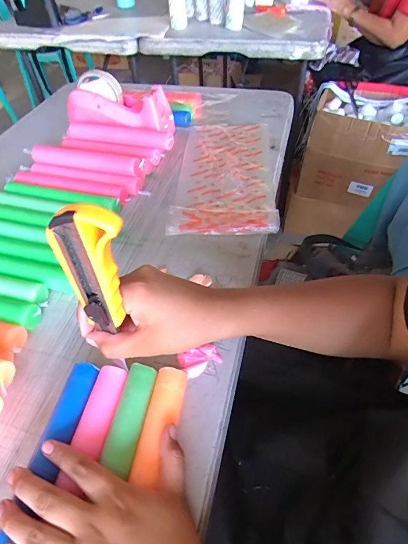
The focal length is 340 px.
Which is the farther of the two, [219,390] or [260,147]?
[260,147]

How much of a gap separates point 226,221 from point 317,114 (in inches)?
32.14

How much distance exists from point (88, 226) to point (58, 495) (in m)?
0.20

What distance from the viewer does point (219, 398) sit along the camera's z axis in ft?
1.11

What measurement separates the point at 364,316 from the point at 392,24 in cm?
121.7

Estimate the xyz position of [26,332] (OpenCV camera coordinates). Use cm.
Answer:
(-19.8, 6.7, 37.8)

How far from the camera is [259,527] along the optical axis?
0.41 meters

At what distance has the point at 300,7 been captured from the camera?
109.9 centimetres

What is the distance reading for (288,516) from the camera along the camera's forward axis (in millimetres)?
404

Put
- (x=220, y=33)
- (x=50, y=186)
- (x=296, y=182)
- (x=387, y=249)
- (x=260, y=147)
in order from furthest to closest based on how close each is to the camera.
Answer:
(x=296, y=182) > (x=220, y=33) > (x=387, y=249) > (x=260, y=147) > (x=50, y=186)

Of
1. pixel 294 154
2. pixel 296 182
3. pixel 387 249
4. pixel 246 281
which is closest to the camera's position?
pixel 246 281

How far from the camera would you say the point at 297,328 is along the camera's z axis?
1.027 ft

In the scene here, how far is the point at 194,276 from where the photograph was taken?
42.6cm

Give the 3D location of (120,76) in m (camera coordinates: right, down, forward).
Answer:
(-0.517, -1.212, 2.107)

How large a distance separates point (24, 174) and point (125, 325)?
42.3 cm

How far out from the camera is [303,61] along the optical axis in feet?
3.39

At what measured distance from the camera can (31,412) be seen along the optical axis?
0.33 meters

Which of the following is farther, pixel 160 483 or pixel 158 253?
pixel 158 253

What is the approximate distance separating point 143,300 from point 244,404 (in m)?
0.31

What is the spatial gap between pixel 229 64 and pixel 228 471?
7.072 feet

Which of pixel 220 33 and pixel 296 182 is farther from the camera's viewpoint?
pixel 296 182

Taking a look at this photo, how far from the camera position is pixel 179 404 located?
31.1 cm

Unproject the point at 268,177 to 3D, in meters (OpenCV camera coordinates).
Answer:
(0.105, -0.154, 0.554)
